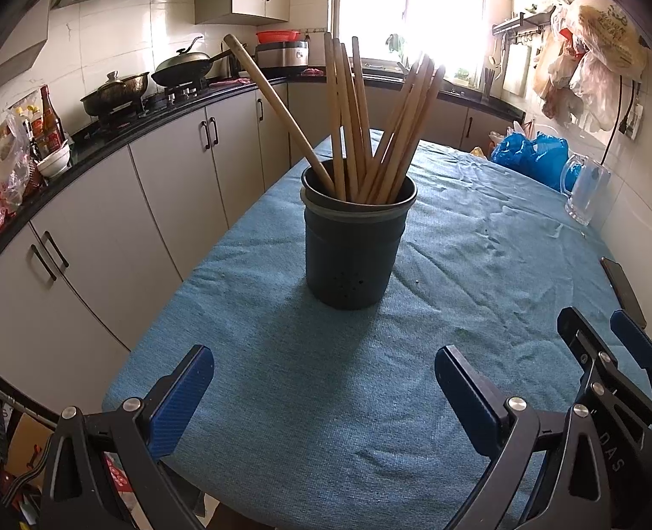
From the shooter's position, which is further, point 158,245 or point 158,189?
point 158,245

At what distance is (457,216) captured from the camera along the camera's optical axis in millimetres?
336

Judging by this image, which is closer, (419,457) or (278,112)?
(419,457)

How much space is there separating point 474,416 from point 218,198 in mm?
1265

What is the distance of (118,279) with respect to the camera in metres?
0.684

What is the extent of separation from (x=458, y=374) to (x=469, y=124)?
1.577m

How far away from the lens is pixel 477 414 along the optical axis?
65 millimetres

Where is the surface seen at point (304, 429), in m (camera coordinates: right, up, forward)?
(-0.014, -0.106, 0.146)

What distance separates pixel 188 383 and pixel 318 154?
445 millimetres

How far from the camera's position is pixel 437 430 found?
14.3cm

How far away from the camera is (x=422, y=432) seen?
143 millimetres

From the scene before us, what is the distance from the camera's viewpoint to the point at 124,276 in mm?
712

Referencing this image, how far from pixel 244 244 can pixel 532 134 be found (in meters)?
1.427

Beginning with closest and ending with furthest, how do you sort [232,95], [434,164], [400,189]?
[400,189] < [434,164] < [232,95]

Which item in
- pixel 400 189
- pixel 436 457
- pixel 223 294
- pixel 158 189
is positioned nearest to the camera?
pixel 436 457

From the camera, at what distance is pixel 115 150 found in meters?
0.540

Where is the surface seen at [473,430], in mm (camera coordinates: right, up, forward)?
(50, -55, 65)

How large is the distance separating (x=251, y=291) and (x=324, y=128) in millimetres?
1559

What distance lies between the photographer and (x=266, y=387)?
167 millimetres

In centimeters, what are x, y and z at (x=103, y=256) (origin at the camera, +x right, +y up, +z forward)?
(-69.7, 3.3, 60.5)

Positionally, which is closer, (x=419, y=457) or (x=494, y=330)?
(x=419, y=457)

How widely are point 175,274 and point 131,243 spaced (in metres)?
0.289

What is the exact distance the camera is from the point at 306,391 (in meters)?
0.167
